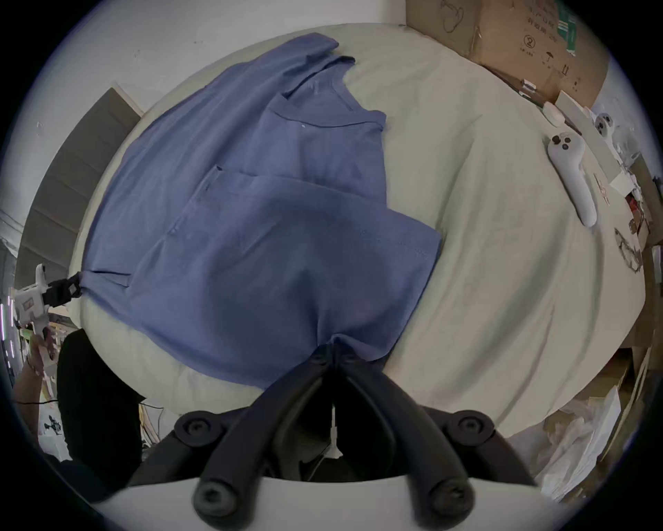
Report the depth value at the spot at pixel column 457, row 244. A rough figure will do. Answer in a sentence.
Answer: The spot at pixel column 457, row 244 sits about 10 centimeters away.
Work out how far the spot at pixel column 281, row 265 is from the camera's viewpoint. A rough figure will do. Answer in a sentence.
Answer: It's 11 centimeters away.
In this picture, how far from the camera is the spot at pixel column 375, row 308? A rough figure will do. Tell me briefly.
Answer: Maybe 10 centimeters.
